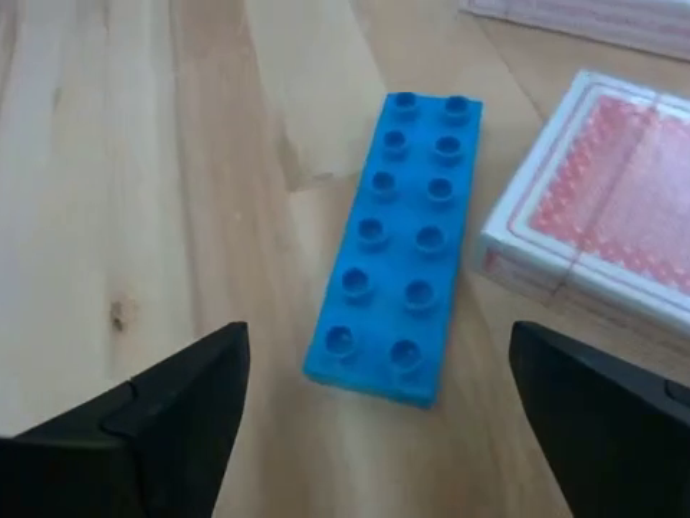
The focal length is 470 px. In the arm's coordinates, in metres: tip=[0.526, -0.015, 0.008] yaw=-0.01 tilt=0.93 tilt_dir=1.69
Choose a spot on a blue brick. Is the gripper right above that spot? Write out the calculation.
Blue brick: pixel (375, 354)
Spot straight below the gripper: (389, 349)
Error right in the picture ≈ -0.003 m
Error up in the picture ≈ -0.001 m
Picture right, in the arm's axes = (cos(yaw), sin(yaw)) = (cos(-0.01), sin(-0.01)) = (1.000, -0.010)
Picture up, in the arm's axes = (-sin(yaw), cos(yaw)) = (0.010, 1.000)
Move = error right × picture right + error up × picture up = -0.003 × (1.000, -0.010) + (-0.001) × (0.010, 1.000) = (-0.003, -0.001) m
Target = tip + move = (0.526, -0.015) + (-0.003, -0.001) = (0.523, -0.016) m
Distance to move = √((-0.003)² + (-0.001)²) = 0.003 m
Lined up (within 0.02 m)? 0.003 < 0.02, so yes
